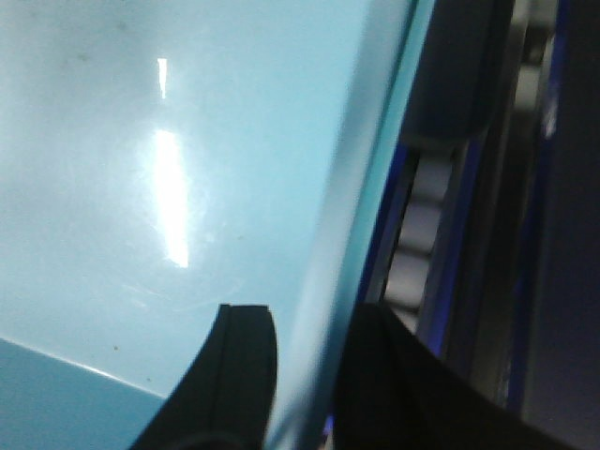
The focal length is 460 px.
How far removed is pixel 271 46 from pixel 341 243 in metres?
0.114

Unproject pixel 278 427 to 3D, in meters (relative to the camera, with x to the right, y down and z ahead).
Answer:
(-0.004, 0.043, 0.092)

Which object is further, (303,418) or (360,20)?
(360,20)

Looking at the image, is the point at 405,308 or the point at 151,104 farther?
the point at 405,308

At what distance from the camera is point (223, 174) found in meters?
0.198

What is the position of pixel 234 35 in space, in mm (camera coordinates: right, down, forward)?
(-26, -70, 186)

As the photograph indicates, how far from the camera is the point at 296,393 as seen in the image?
0.090m

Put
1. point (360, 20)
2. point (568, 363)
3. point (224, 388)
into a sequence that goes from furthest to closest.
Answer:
point (568, 363)
point (360, 20)
point (224, 388)

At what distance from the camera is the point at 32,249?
21.0cm

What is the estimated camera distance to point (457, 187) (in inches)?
12.16

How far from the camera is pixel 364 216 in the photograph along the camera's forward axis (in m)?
0.101

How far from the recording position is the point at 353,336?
92mm

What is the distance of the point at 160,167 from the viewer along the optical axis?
19.7cm

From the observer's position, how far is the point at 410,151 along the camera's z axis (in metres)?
0.324

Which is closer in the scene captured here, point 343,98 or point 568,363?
point 343,98

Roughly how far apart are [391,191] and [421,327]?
3.59 inches

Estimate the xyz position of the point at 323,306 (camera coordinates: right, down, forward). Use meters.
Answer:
(0.005, 0.020, 0.095)

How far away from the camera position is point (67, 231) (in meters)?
0.206

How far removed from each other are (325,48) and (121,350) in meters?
0.159

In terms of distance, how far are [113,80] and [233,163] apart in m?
0.061

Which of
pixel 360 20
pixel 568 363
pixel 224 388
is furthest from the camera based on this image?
pixel 568 363

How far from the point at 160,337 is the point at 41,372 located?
0.186ft

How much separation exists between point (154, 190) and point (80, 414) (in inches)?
4.02
